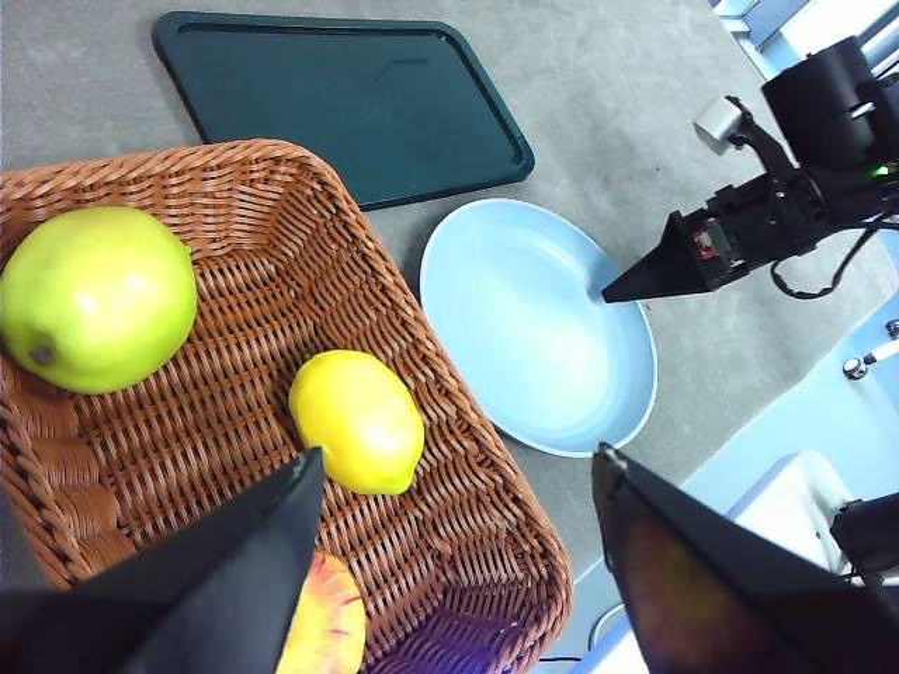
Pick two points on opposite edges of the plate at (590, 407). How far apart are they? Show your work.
True span ≈ 20.1 cm
Edges: (465, 205), (616, 443)
Span in the image = sqrt((616 - 465)^2 + (443 - 205)^2) = 282 px
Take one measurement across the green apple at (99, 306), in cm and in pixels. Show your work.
True span ≈ 7.8 cm
Edges: (99, 207), (99, 393)
Span in the image = 393 - 207 = 186 px
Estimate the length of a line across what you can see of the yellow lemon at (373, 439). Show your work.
True span ≈ 7.8 cm
Edges: (309, 358), (409, 483)
Span in the image = sqrt((409 - 309)^2 + (483 - 358)^2) = 160 px
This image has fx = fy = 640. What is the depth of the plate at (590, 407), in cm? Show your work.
Depth = focal length * true span / span in the image = 640 * 20.1 / 282 = 45.6 cm
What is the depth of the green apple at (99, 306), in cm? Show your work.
Depth = focal length * true span / span in the image = 640 * 7.8 / 186 = 26.8 cm
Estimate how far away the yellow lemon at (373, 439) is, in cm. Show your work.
Depth = focal length * true span / span in the image = 640 * 7.8 / 160 = 31.2 cm
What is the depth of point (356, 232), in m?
0.350
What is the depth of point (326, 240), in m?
0.361
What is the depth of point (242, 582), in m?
0.092
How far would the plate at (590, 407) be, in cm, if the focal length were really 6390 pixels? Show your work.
Depth = focal length * true span / span in the image = 6390 * 20.1 / 282 = 455.5 cm
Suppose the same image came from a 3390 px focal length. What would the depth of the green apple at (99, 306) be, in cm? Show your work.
Depth = focal length * true span / span in the image = 3390 * 7.8 / 186 = 142.2 cm
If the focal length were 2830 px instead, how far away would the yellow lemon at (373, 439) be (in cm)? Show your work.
Depth = focal length * true span / span in the image = 2830 * 7.8 / 160 = 138.0 cm
